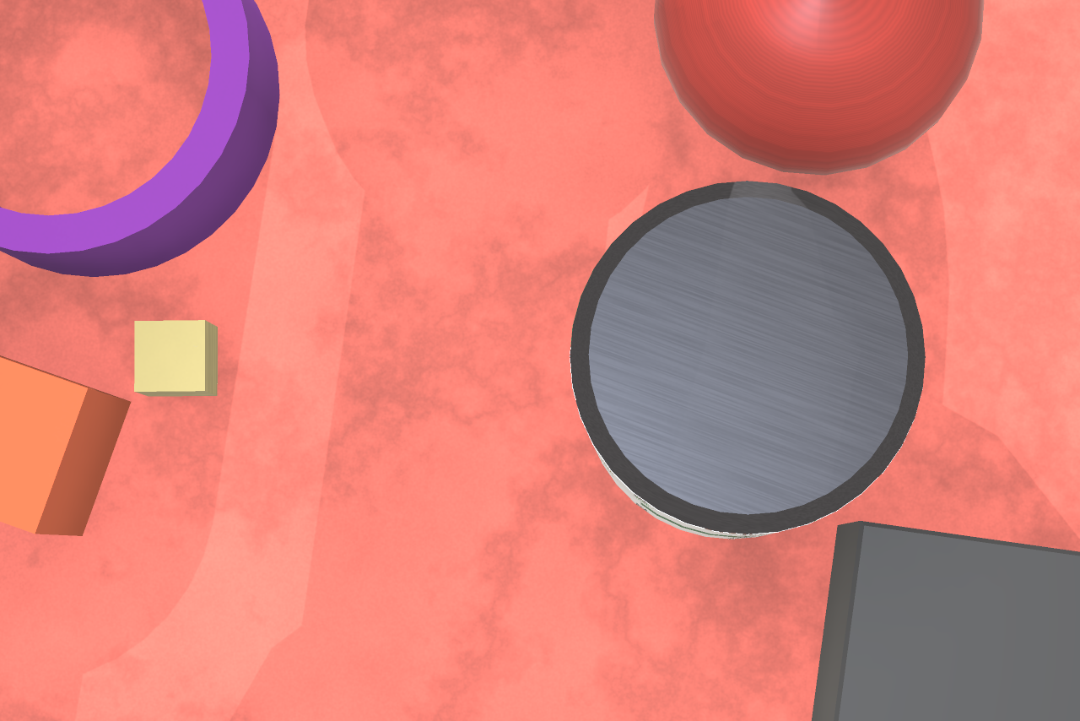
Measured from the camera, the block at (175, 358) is 23.9 inches away.
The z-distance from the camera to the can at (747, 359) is 20.0 inches.
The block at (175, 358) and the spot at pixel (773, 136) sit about 6.2 inches from each other.
